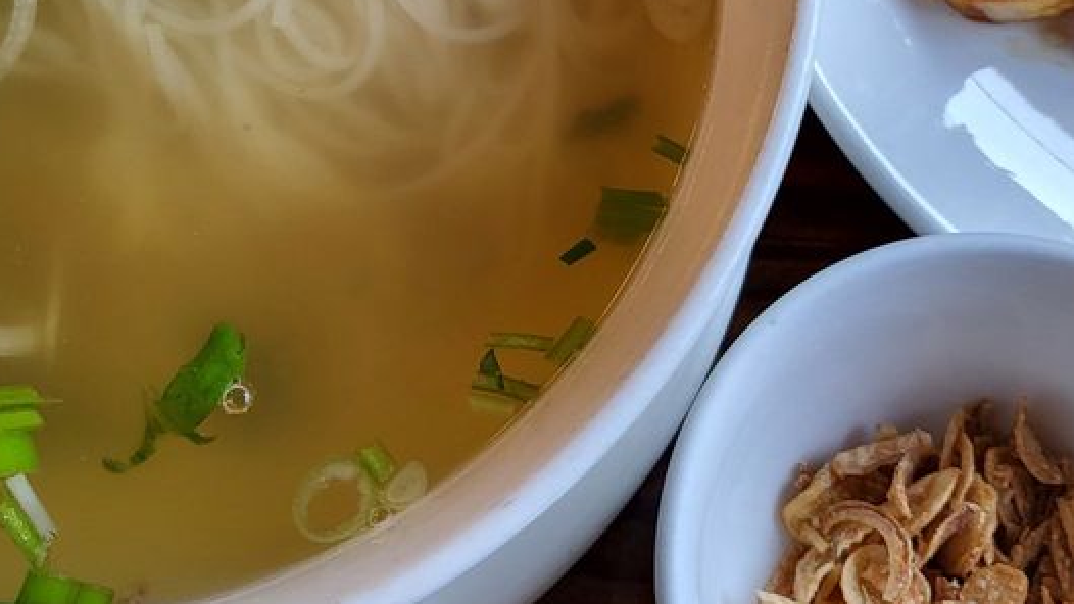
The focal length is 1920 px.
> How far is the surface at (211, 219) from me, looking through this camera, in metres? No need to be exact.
~0.30 m.
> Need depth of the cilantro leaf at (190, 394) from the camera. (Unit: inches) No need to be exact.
~11 in.
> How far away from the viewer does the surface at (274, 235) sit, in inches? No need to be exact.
~12 in.
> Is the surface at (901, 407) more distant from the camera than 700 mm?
No.
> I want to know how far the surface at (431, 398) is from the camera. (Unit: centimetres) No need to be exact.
~28 cm.
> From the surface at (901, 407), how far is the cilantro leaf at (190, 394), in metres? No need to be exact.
~0.11 m.
